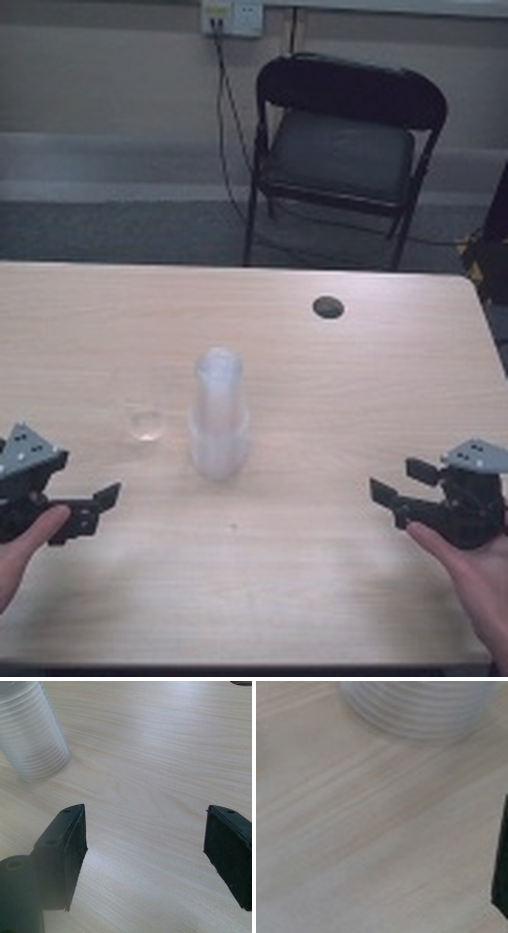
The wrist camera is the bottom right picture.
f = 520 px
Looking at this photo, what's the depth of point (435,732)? Approx. 24 centimeters
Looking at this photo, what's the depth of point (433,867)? Approx. 21 centimeters
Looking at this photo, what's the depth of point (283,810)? Approx. 21 centimeters
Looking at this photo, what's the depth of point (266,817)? Approx. 20 centimeters
